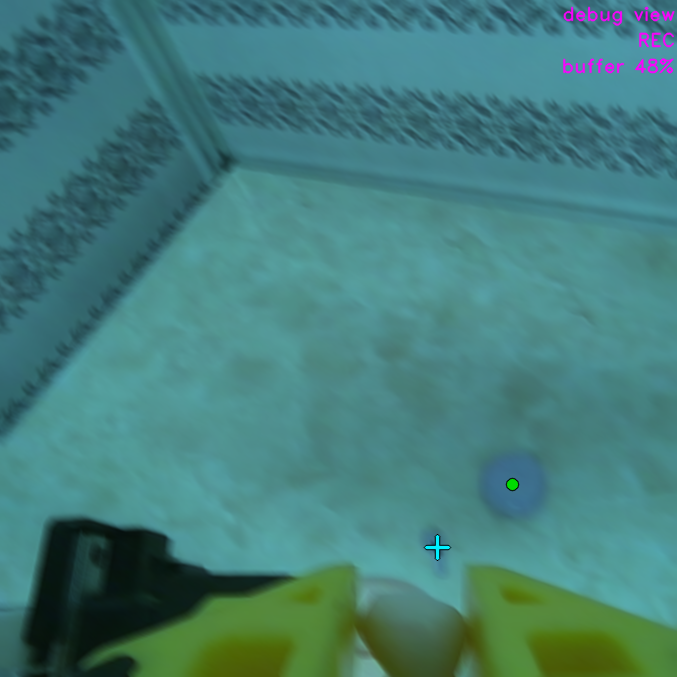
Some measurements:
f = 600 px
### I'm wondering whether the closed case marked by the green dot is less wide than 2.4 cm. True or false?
false

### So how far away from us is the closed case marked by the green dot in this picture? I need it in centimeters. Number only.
45

